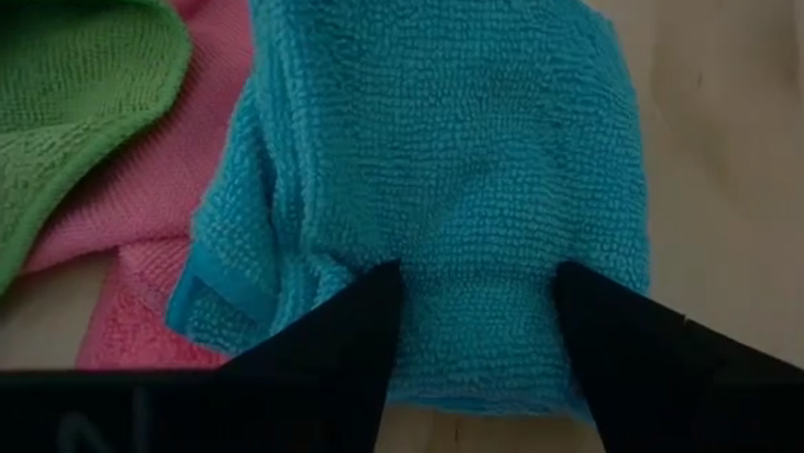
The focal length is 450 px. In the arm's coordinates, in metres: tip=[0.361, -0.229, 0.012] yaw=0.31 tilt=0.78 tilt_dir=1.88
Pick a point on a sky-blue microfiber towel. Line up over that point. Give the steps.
Sky-blue microfiber towel: at (433, 144)
Where the gripper would land: (486, 286)
Error right in the image ≈ -0.013 m
Error up in the image ≈ 0.034 m
Image right, in the arm's axes = (cos(yaw), sin(yaw)) = (cos(0.31), sin(0.31)) = (0.952, 0.305)
Image up, in the arm's axes = (-sin(yaw), cos(yaw)) = (-0.305, 0.952)
Move = error right · image right + error up · image up = -0.013 · (0.952, 0.305) + 0.034 · (-0.305, 0.952) = (-0.023, 0.028) m
New position = tip + move = (0.361, -0.229) + (-0.023, 0.028) = (0.338, -0.201) m
Distance to move = √((-0.023)² + 0.028²) = 0.036 m
Lined up before the move (within 0.02 m)? 0.036 ≥ 0.02, so no
